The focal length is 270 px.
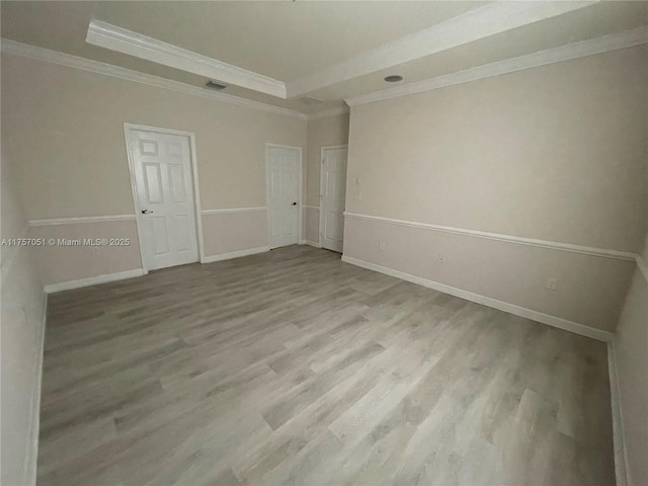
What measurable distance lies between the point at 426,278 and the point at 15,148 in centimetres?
505

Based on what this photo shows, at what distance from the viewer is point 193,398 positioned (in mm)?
1847

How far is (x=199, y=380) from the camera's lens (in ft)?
6.58

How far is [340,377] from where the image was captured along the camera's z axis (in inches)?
81.9

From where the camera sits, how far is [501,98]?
2959mm

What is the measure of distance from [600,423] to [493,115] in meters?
2.85

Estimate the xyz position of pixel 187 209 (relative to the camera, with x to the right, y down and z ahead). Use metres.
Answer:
(-2.16, -0.54, 4.37)

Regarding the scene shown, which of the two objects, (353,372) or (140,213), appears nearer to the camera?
(353,372)

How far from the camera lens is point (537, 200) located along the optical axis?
9.36 ft

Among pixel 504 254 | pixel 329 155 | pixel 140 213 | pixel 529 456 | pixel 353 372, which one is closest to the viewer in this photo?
pixel 529 456

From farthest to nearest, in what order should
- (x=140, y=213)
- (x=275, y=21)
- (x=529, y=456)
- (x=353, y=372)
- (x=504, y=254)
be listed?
(x=140, y=213) → (x=504, y=254) → (x=275, y=21) → (x=353, y=372) → (x=529, y=456)

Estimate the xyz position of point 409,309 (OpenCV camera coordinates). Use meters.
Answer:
(0.99, 0.76, 3.17)

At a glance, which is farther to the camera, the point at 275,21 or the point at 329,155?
the point at 329,155

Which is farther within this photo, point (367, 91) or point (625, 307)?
point (367, 91)

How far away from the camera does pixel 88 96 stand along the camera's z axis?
3.25m

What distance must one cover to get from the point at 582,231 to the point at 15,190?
18.3 feet

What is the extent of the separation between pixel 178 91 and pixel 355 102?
8.47ft

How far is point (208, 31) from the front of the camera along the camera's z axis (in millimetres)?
2740

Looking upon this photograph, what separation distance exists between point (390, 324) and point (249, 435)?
5.56 feet

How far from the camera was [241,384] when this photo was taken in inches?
78.0

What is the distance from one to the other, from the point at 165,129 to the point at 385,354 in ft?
13.3

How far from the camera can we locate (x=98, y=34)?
8.95ft

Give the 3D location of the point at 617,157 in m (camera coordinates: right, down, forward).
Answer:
(2.58, -0.75, 2.41)
